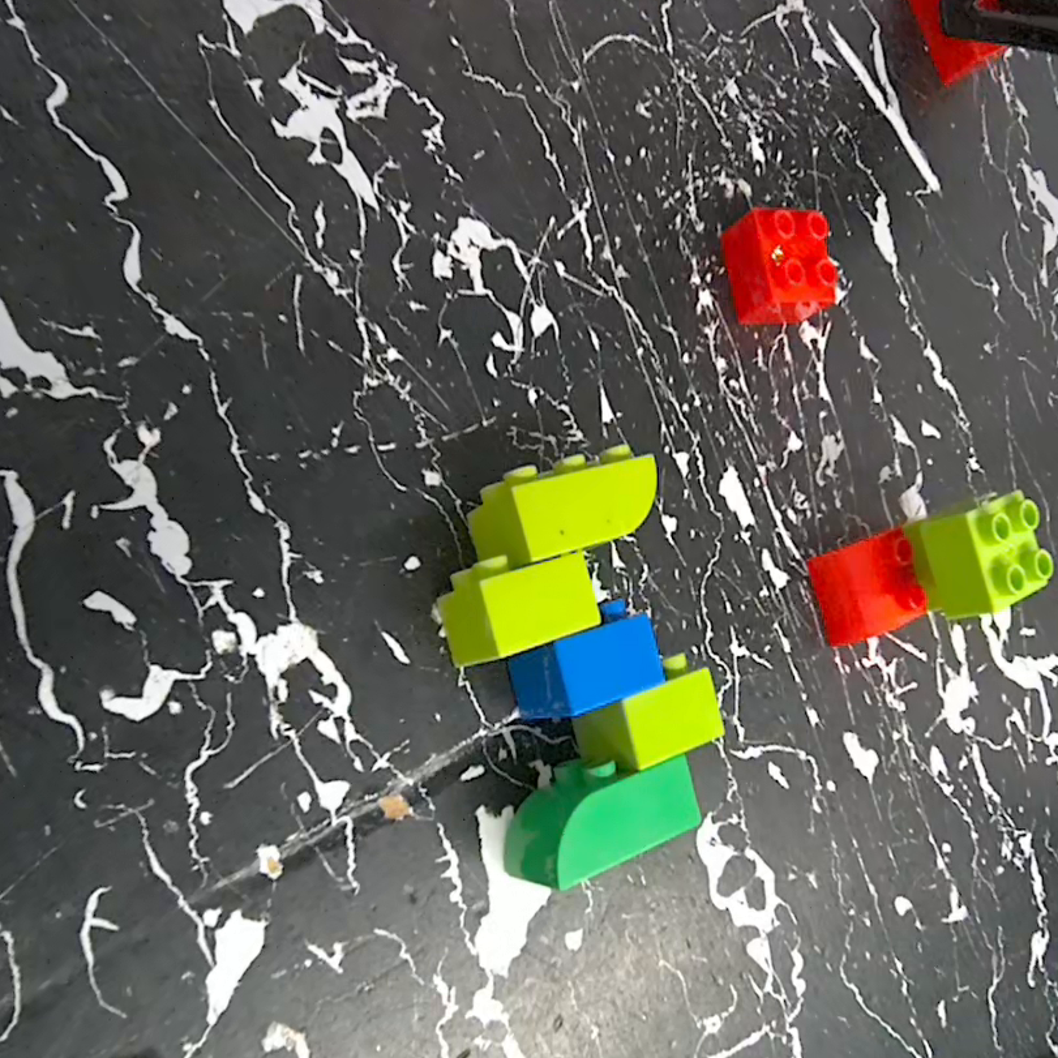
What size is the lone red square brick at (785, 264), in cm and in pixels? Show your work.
Real span ~ 3.6 cm
Opposite edges: (729, 276), (831, 256)
Span in the image = sqrt((831 - 729)**2 + (276 - 256)**2) = 104 px
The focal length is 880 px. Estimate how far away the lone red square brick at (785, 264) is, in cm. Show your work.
Distance = focal length * real span / span in the image = 880 * 3.6 / 104 = 30.5 cm
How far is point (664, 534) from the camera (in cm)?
28.4
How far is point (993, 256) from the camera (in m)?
0.392
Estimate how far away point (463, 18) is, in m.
0.268
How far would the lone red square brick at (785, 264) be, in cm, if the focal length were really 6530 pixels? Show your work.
Distance = focal length * real span / span in the image = 6530 * 3.6 / 104 = 226.0 cm
